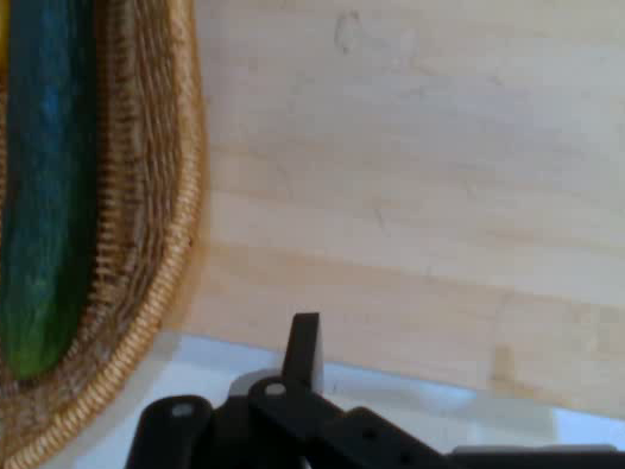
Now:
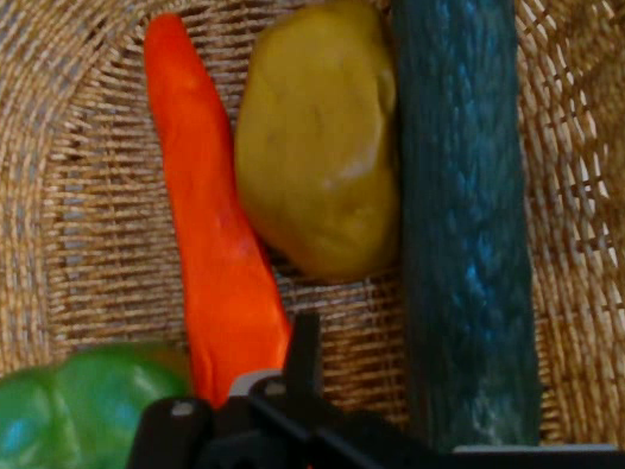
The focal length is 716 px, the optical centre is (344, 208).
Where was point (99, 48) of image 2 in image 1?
out of view
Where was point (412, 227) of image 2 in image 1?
[9, 30]
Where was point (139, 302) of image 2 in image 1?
out of view
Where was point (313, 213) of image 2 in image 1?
out of view
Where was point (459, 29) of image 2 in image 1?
out of view
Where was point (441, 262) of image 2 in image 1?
[15, 49]
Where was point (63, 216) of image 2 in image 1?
out of view
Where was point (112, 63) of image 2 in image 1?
out of view
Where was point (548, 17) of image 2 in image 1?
out of view
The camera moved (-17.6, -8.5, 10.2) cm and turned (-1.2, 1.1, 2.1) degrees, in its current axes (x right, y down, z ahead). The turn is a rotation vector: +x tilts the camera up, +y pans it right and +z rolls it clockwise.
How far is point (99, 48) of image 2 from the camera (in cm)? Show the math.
Match in image 1: out of view, so can't triangulate
Depth by eye: about 28.4 cm
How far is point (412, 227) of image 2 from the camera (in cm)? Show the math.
Match in image 1: (9, 30)
Lens distortion: small
Corrected for the turn = (9, 30) rotated by (1.2, -1.1, -2.1) degrees = (-16, 25)
Disparity in x = -16 - 412 = -428 px
Pixels from centre = -16 - 344 = -360 px
Depth = (focal length * move right - pixels from centre * move ahead) / disparity = (716 * (-17.6) - (-360) * 10.2) / (-428) = (-12601.6 - (-3672)) / (-428) = -8929.6 / (-428) = 20.9 cm
